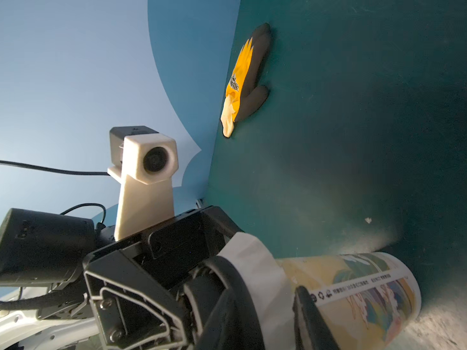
whats the distance gripper tips -> the leak-proof paper near (258, 266)
Report lengths in centimeters.
1.9 centimeters

